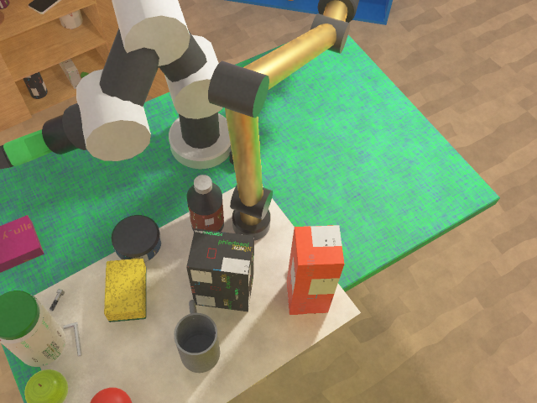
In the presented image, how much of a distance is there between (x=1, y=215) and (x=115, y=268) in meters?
0.268

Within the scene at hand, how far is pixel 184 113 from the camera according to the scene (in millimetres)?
1011

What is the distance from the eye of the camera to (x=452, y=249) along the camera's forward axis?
1.972 metres

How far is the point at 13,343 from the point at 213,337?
0.302m

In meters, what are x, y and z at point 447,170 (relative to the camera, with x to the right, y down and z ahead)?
(0.359, -0.061, 1.171)

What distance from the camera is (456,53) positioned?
2446 mm

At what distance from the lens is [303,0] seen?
2.564 meters

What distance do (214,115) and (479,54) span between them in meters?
1.744

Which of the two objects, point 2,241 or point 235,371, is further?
point 2,241

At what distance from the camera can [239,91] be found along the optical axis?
26.93 inches

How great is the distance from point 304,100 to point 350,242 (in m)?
0.347

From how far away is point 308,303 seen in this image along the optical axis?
96.2 centimetres

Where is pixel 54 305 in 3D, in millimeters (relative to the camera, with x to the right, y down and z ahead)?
(-363, 176, 991)

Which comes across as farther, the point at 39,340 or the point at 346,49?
the point at 346,49

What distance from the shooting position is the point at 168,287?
1.023 metres

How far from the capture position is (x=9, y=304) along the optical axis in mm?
845

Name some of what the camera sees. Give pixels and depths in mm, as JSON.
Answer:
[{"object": "hex key", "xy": [76, 336], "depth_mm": 968}, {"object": "box", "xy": [221, 269], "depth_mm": 874}]
